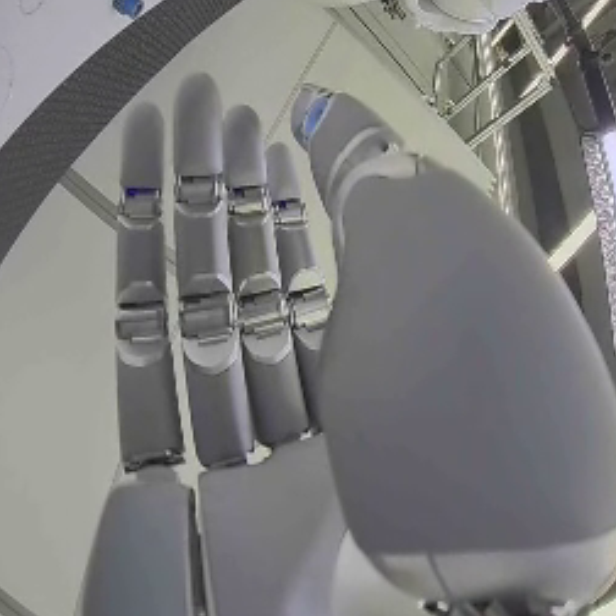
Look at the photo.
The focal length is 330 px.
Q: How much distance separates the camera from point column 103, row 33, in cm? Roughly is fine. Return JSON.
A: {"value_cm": 23}
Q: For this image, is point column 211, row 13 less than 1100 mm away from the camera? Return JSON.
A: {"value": true}
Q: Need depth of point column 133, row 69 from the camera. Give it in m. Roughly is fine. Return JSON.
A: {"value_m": 0.35}
